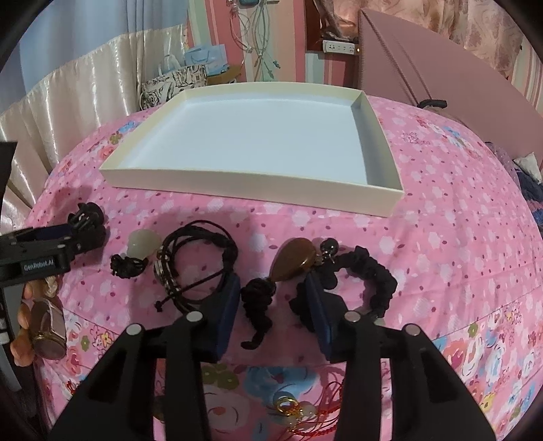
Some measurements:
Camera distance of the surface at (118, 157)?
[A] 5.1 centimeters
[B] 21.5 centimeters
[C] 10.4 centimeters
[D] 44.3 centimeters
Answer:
[B]
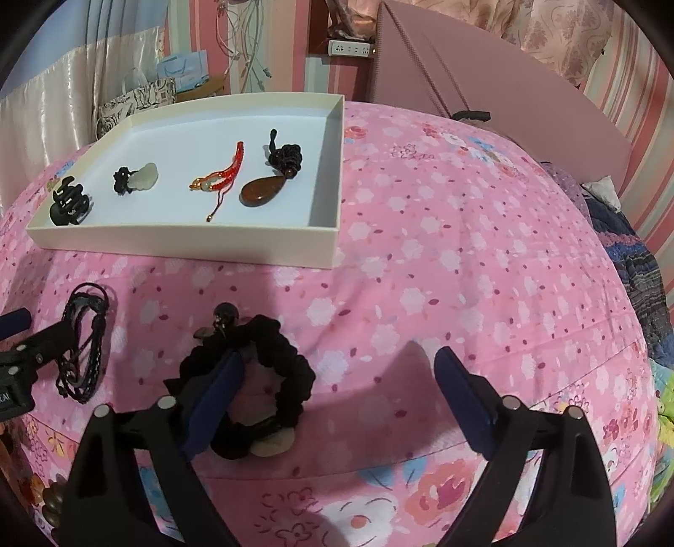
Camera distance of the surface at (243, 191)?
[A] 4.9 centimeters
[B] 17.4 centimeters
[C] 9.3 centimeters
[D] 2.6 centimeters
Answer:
[B]
